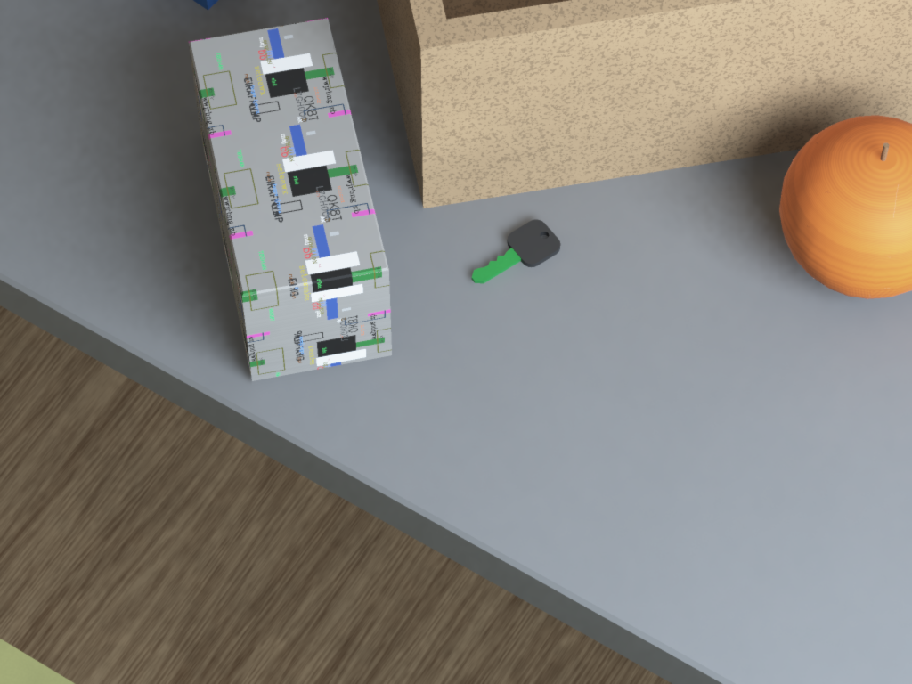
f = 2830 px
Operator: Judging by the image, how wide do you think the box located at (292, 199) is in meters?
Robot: Approx. 0.06 meters.
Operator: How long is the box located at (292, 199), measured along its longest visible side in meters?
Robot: Approx. 0.15 meters.
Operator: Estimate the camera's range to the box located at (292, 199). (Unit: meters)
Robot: Approx. 1.21 meters.
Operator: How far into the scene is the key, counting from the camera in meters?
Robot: Approx. 1.28 meters.
